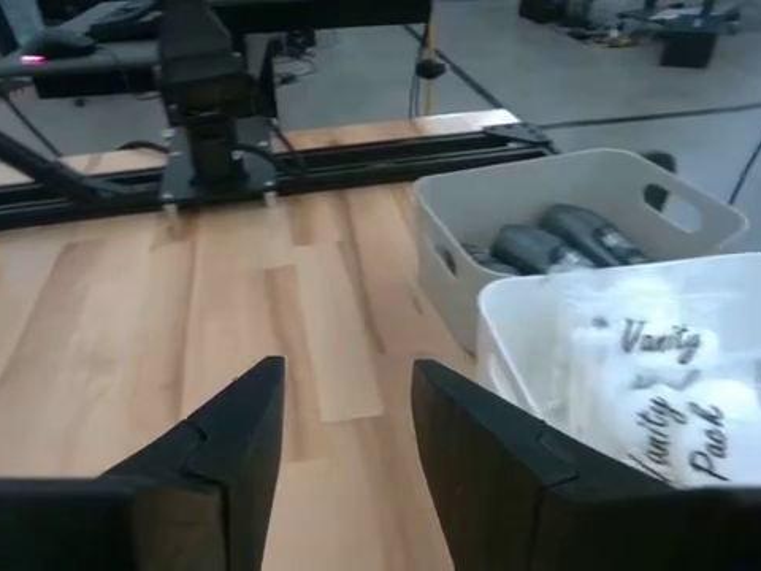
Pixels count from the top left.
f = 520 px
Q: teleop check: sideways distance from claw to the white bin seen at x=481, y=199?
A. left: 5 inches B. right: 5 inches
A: B
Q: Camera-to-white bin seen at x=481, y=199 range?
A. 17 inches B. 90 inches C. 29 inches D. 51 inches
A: A
